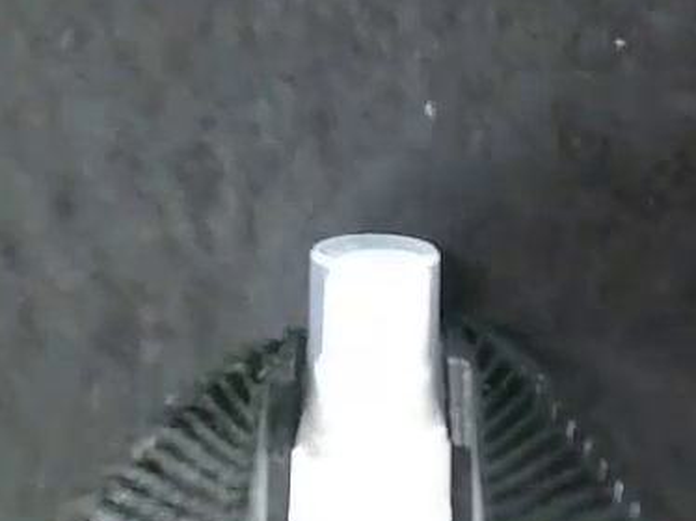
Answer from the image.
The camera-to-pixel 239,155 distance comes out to 13 cm.
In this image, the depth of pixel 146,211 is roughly 14 cm.
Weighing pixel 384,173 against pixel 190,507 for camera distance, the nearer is pixel 190,507.
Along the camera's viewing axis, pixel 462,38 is 12 cm out.
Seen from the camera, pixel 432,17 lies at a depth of 12 cm.
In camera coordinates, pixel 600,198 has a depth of 12 cm.
